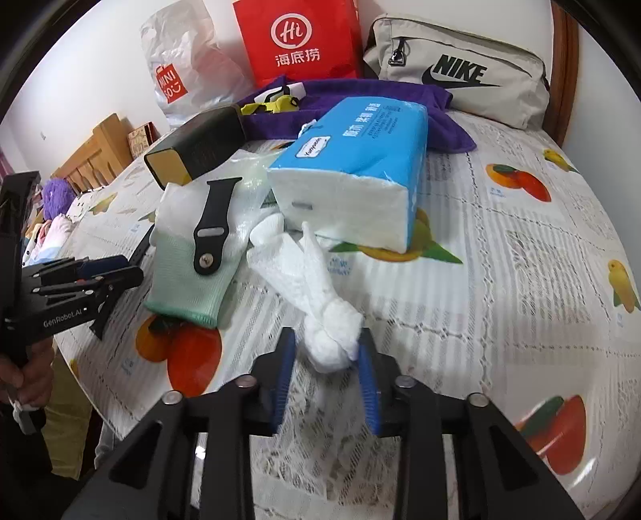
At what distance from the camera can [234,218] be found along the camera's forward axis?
169 millimetres

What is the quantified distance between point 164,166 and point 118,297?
6.24 inches

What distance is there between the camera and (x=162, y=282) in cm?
14.7

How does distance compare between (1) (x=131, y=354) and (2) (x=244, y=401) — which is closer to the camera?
(2) (x=244, y=401)

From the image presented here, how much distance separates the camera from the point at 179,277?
0.486 feet

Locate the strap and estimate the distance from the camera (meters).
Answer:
(212,223), 0.165 meters

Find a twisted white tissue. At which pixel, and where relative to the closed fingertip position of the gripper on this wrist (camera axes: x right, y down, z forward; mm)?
(320, 296), offset (-4, -25, -14)

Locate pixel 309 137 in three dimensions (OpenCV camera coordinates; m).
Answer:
(-0.012, -0.092, 0.152)

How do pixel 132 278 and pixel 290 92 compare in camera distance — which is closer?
pixel 132 278

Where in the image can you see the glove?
(188,275)

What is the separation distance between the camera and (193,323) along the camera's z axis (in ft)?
0.477

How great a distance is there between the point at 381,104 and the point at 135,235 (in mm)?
291

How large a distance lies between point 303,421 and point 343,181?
126 millimetres

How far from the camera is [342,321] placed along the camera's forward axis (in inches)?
4.20

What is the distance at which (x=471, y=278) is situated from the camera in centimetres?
13.7

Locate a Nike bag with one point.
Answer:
(460, 67)

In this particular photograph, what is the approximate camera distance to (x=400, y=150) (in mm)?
130

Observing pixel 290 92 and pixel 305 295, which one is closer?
pixel 305 295

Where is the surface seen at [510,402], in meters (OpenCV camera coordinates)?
(0.098, 0.069, 0.090)

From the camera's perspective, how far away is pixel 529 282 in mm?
127

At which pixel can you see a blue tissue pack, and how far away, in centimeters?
(360, 168), 12.4 centimeters

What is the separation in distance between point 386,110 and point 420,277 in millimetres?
140
